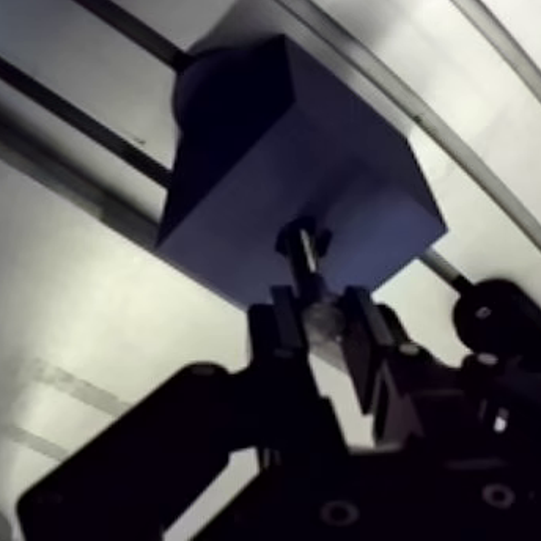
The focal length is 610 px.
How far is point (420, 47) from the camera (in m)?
0.23
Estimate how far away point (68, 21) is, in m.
0.23
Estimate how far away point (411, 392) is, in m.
0.12
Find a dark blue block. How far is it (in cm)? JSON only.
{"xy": [291, 153], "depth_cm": 18.8}
